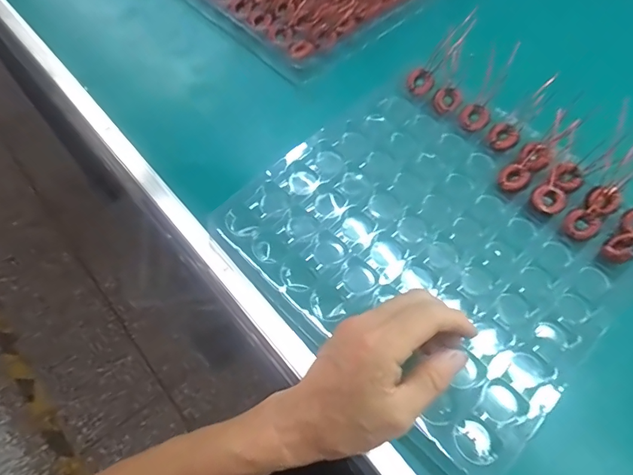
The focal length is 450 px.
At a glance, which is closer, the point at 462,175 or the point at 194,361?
the point at 462,175

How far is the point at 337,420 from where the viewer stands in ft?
0.860

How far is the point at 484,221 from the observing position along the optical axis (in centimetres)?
39.6

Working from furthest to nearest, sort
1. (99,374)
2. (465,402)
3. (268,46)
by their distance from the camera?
(99,374), (268,46), (465,402)

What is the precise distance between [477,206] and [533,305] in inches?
3.94

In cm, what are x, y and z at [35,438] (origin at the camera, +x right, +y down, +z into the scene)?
(-59.4, 42.5, 94.8)

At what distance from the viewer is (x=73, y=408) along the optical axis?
98.1cm

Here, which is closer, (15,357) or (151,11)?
(151,11)

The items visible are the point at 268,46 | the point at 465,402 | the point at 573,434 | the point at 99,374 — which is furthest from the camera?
the point at 99,374

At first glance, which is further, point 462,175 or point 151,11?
point 151,11

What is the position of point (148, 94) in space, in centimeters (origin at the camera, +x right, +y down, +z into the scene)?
(-17.8, -15.2, 47.7)

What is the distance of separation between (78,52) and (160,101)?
116mm

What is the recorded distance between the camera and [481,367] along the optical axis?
32.1 cm

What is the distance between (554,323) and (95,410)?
3.199 feet

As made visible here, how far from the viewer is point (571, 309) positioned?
355 millimetres

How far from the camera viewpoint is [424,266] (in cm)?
36.5

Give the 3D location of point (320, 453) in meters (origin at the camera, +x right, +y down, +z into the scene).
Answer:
(0.002, 0.131, 0.274)

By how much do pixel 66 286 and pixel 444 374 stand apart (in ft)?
3.553

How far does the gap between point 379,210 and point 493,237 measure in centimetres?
10.1

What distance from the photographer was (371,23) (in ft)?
1.657

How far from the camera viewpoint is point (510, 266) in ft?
1.238

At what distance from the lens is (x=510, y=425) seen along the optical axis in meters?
0.303

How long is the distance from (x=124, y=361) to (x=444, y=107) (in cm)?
90.0
